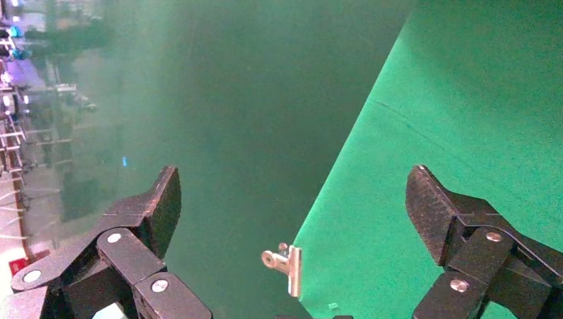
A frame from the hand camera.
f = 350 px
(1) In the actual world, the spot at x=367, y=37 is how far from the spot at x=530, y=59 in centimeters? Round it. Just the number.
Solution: 14
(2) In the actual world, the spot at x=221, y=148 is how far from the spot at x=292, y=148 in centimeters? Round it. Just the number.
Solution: 16
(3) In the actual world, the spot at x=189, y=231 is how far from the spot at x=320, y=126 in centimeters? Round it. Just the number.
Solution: 42
